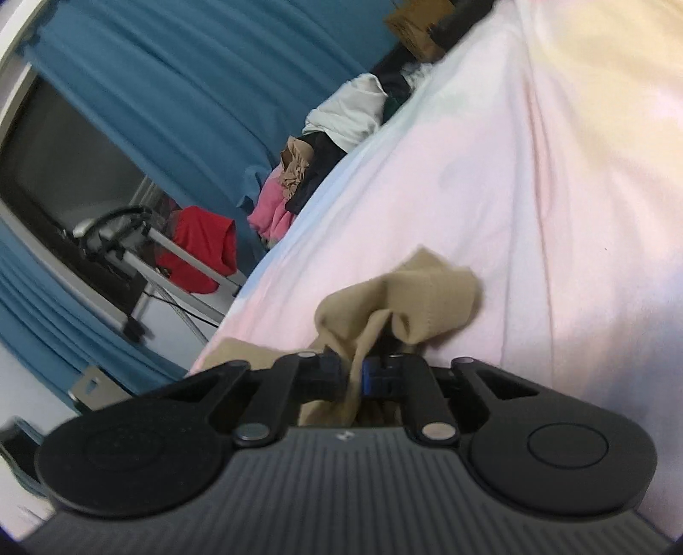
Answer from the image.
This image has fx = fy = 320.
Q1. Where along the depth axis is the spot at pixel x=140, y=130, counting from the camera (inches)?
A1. 41.9 inches.

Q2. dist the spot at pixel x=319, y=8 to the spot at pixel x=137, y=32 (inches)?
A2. 34.1 inches.

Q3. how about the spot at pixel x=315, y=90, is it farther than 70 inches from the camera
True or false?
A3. False.

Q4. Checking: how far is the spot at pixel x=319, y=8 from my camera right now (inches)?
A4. 43.4 inches.

